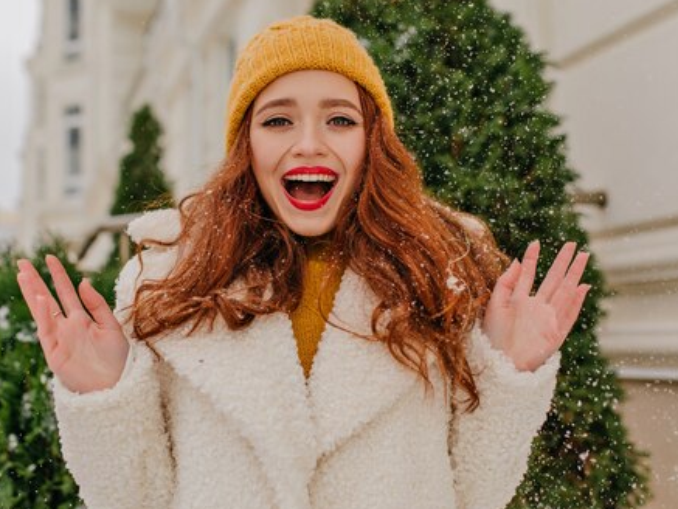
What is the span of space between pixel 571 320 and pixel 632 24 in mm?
2074

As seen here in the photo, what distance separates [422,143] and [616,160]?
4.00 feet

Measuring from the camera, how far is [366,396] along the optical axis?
1.52m

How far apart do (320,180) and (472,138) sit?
3.04ft

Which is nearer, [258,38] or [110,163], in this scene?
[258,38]

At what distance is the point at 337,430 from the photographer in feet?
4.94

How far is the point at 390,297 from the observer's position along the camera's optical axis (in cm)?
161

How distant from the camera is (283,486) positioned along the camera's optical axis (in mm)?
1460

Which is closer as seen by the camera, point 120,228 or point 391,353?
point 391,353

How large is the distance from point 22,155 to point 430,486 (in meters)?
32.2

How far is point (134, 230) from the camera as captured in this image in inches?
69.8

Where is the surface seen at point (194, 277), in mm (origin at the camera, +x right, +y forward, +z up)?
(-269, 1629, -42)

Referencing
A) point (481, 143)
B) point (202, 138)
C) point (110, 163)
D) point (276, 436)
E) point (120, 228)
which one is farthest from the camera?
point (110, 163)

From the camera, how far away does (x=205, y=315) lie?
157 centimetres

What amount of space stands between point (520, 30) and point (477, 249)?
3.55ft

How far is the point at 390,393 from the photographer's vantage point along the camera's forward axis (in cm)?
154

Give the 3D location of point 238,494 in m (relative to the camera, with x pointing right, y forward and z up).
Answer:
(-0.17, 1.50, -0.41)

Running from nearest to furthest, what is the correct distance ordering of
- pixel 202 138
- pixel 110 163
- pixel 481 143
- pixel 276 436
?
pixel 276 436, pixel 481 143, pixel 202 138, pixel 110 163

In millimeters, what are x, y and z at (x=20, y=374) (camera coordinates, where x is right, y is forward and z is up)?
(-888, 2418, -336)

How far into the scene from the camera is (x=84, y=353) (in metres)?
1.53

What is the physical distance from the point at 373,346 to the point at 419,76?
115cm

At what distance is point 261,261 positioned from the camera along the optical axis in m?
1.70

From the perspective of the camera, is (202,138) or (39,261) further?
(202,138)
